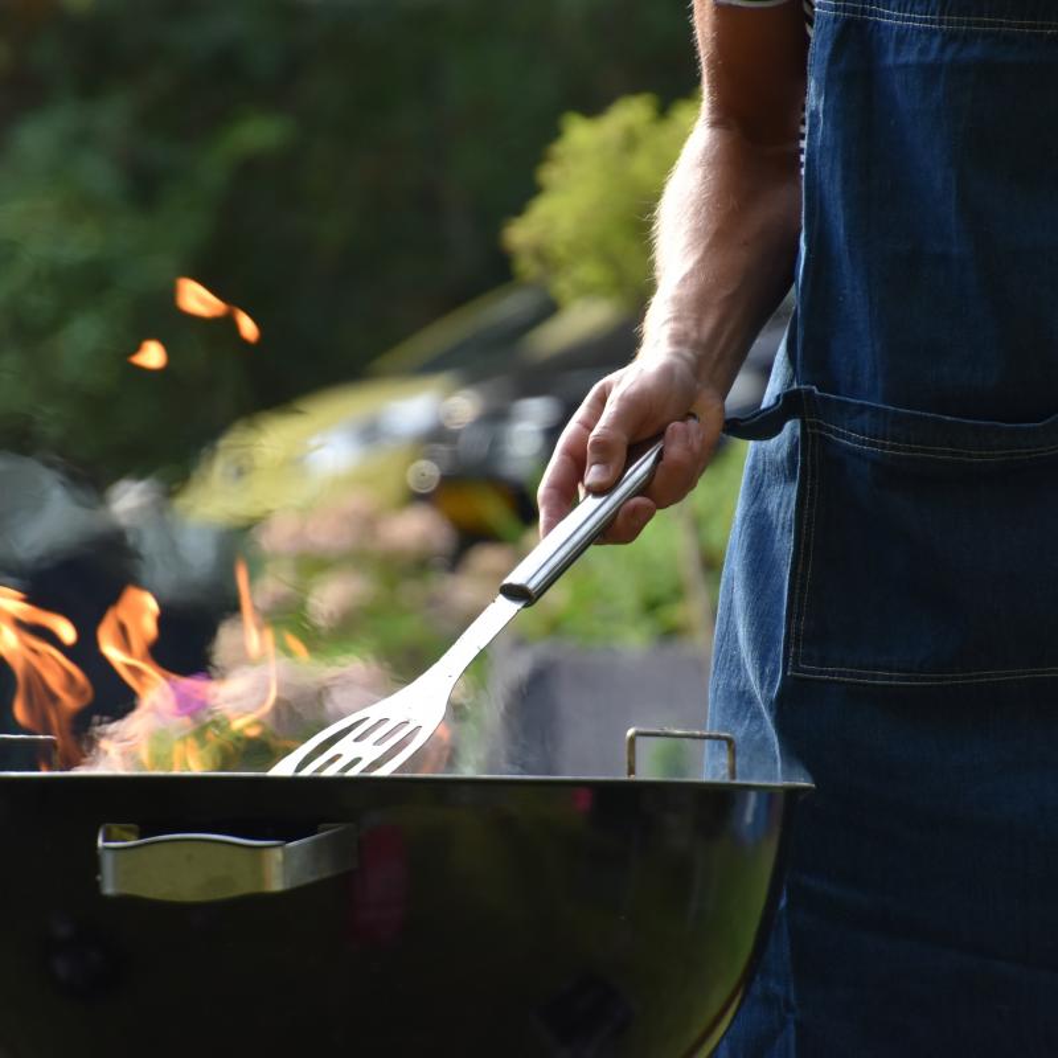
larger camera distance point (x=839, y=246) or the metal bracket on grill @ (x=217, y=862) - Point (x=839, y=246)
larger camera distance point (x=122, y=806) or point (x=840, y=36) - Point (x=840, y=36)
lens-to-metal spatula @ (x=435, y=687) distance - 195cm
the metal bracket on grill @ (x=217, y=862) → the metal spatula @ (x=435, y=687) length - 28cm
